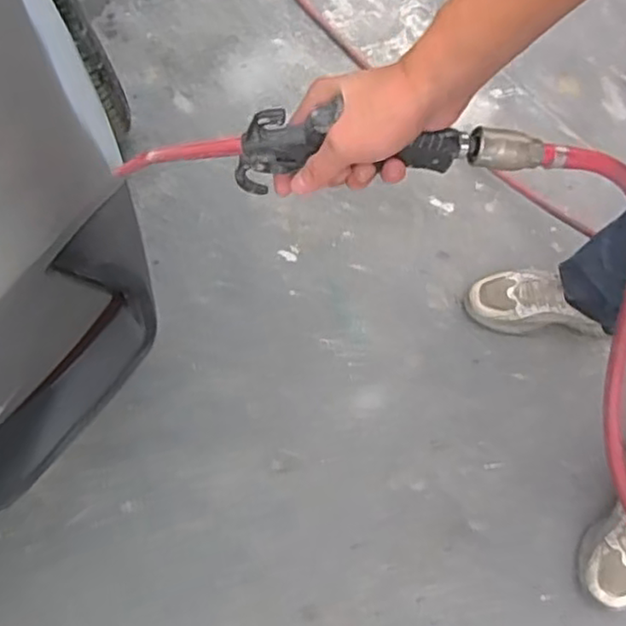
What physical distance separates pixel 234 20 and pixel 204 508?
98.9 cm

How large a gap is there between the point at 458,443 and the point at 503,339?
0.639ft

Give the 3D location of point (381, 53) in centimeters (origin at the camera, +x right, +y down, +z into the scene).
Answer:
(14.0, -52.8, 134.6)

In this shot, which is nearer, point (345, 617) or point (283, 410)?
point (345, 617)

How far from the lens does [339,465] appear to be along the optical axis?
1079mm

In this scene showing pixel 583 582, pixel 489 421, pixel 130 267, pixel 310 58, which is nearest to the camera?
pixel 130 267

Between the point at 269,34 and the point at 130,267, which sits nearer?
the point at 130,267

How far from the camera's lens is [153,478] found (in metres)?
1.084

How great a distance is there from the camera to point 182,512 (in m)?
1.065

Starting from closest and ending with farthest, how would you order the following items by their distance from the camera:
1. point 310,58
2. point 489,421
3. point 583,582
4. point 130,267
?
point 130,267 < point 583,582 < point 489,421 < point 310,58

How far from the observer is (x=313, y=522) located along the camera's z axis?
1055 millimetres

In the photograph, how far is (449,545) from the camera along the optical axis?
1.029 m

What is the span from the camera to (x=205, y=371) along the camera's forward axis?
115.0cm

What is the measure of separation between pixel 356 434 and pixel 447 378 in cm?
18.1

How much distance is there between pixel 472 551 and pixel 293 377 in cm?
39.5

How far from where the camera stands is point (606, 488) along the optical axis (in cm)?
102.8

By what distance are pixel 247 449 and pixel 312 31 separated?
0.845 m

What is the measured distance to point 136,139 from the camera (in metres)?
1.281

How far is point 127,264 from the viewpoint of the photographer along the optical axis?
0.553 meters

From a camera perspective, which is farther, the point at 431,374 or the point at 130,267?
the point at 431,374

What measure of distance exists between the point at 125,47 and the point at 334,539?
1056 mm

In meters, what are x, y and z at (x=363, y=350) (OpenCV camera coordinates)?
(0.087, 0.065, 1.141)

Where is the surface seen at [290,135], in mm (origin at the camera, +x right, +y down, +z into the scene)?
(-15, -121, 449)
